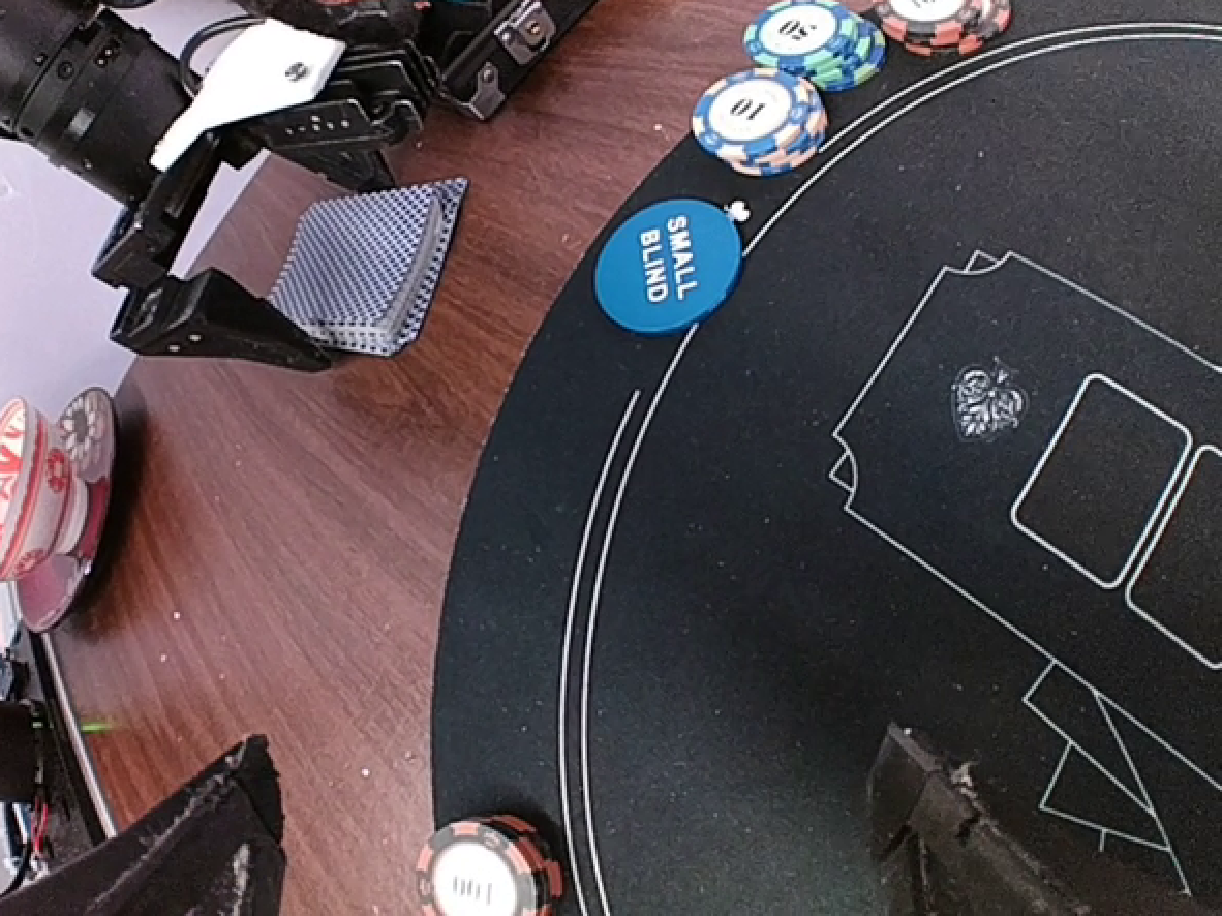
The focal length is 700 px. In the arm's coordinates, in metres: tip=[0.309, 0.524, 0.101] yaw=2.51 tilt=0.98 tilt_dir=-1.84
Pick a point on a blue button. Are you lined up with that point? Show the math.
Blue button: pixel (673, 263)
Where the gripper would land if lowered vertically: (734, 765)
Error right in the image ~ -0.002 m
Error up in the image ~ 0.145 m
Image right, in the arm's axes = (cos(yaw), sin(yaw)) = (cos(2.51), sin(2.51)) = (-0.807, 0.590)
Image up, in the arm's axes = (-sin(yaw), cos(yaw)) = (-0.590, -0.807)
Move = error right * image right + error up * image up = -0.002 * (-0.807, 0.590) + 0.145 * (-0.590, -0.807) = (-0.084, -0.118) m
New position = tip + move = (0.309, 0.524) + (-0.084, -0.118) = (0.225, 0.406) m
Distance to move = sqrt((-0.084)**2 + (-0.118)**2) = 0.145 m
Lined up (within 0.02 m)? 0.145 >= 0.02, so no
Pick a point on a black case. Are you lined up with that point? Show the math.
Black case: pixel (484, 42)
Where the gripper would land if lowered vertically: (734, 765)
Error right in the image ~ -0.061 m
Error up in the image ~ 0.275 m
Image right, in the arm's axes = (cos(yaw), sin(yaw)) = (cos(2.51), sin(2.51)) = (-0.807, 0.590)
Image up, in the arm's axes = (-sin(yaw), cos(yaw)) = (-0.590, -0.807)
Move = error right * image right + error up * image up = -0.061 * (-0.807, 0.590) + 0.275 * (-0.590, -0.807) = (-0.113, -0.258) m
New position = tip + move = (0.309, 0.524) + (-0.113, -0.258) = (0.196, 0.266) m
Distance to move = sqrt((-0.113)**2 + (-0.258)**2) = 0.282 m
Lined up (within 0.02 m)? 0.282 >= 0.02, so no
